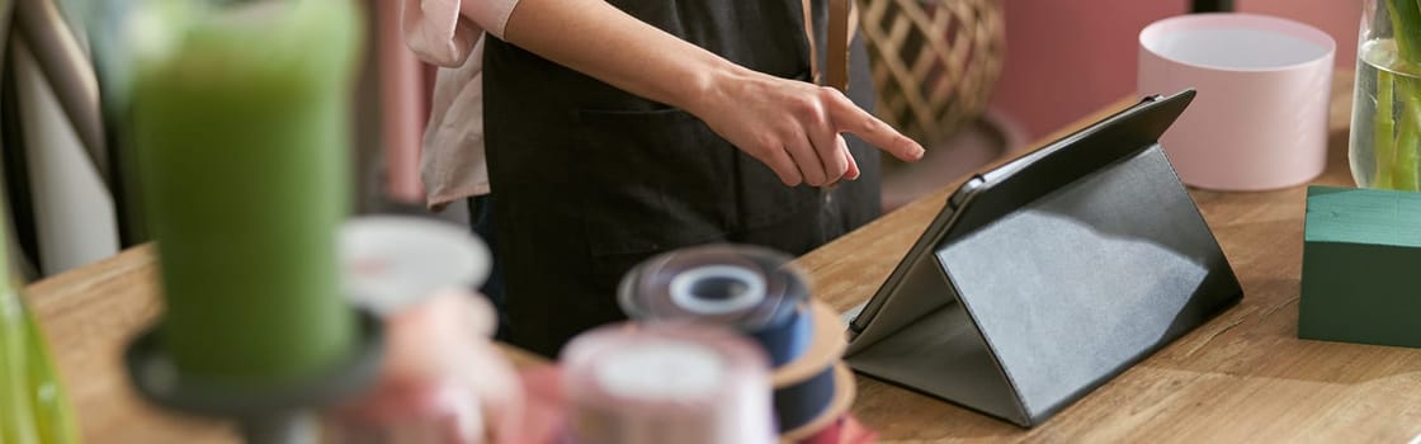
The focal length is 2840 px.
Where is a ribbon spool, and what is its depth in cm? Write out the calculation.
Pixel: (725, 294)
Edge pixels: (627, 275), (807, 316)
Size in pixels = sqrt((807 - 627)**2 + (316 - 275)**2) = 185 px
Actual size ~ 8.9 cm
Distance = focal length * actual size / size in pixels = 2840 * 8.9 / 185 = 136.6 cm
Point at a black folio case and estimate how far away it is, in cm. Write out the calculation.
Pixel: (1051, 275)
Edge pixels: (868, 374), (1186, 195)
Size in pixels = sqrt((1186 - 868)**2 + (374 - 195)**2) = 365 px
Actual size ~ 22.3 cm
Distance = focal length * actual size / size in pixels = 2840 * 22.3 / 365 = 173.5 cm
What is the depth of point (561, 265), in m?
2.051
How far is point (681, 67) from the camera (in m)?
1.841
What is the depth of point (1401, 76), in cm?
190.6
